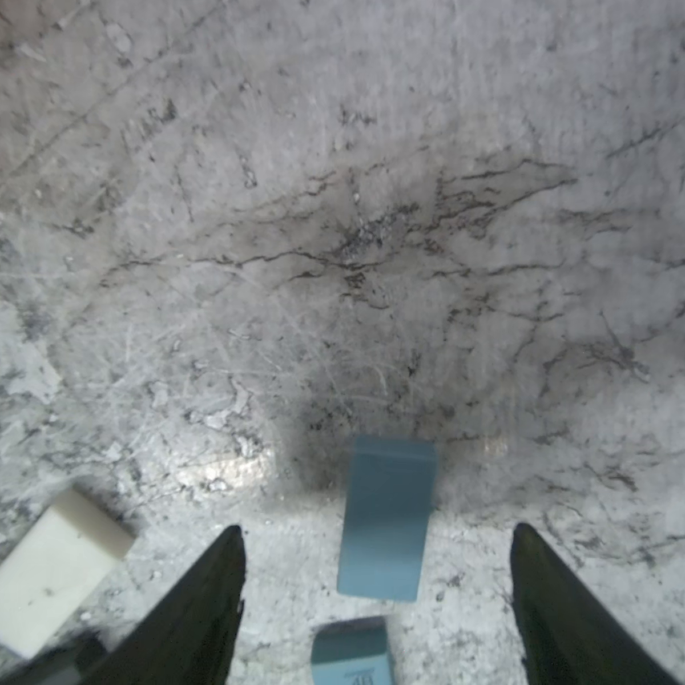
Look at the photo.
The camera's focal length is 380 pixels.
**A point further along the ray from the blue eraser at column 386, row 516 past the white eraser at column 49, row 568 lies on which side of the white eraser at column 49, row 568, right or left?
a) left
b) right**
a)

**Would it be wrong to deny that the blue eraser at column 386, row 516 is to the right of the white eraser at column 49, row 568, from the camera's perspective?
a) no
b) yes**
b)

